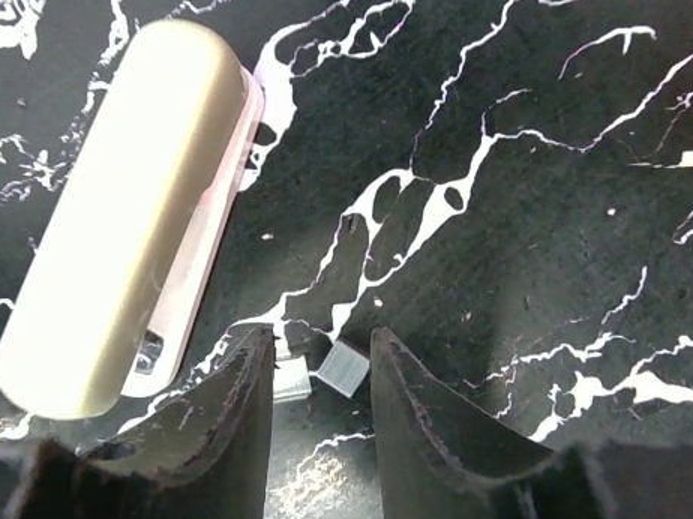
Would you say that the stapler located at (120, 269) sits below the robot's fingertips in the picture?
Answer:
no
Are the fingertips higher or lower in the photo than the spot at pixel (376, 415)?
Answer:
higher
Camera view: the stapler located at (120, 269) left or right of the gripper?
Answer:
left
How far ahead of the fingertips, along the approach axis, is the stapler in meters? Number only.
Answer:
0.008
